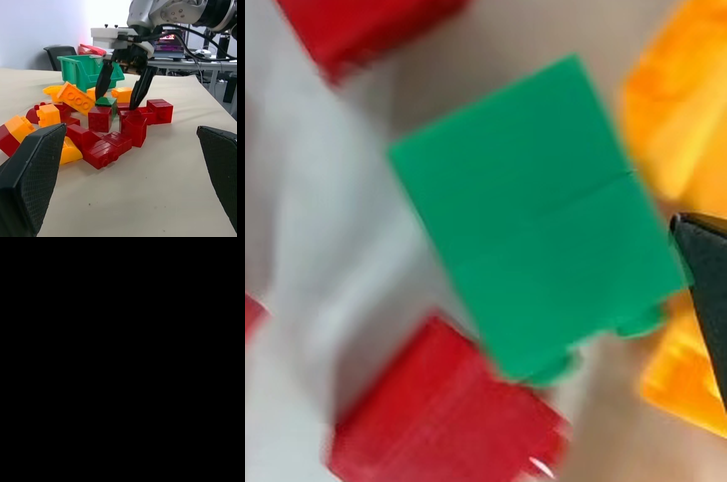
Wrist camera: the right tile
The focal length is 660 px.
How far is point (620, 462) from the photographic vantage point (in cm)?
12.7

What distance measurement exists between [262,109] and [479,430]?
66 mm

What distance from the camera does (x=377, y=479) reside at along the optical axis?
0.109 meters

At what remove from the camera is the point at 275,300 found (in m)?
0.118

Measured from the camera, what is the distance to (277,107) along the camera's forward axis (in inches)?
4.47

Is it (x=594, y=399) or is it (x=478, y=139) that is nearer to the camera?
(x=478, y=139)

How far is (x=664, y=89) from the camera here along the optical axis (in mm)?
95

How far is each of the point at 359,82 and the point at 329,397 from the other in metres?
0.057

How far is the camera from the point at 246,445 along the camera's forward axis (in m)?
0.120

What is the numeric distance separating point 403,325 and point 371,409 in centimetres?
1.7

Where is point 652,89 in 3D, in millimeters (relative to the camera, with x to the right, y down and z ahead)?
(24, -22, 97)

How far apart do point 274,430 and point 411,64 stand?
71 mm

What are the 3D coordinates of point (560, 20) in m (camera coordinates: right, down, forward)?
(0.013, -0.039, 0.117)

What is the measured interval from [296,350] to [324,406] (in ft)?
0.037

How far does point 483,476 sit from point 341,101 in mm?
68

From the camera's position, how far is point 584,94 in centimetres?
9.1

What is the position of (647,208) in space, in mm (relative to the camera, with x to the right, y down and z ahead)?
(22, -5, 94)

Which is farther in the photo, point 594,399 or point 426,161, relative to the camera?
point 594,399

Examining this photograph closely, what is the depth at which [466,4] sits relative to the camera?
0.364 feet

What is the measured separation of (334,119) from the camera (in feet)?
0.378
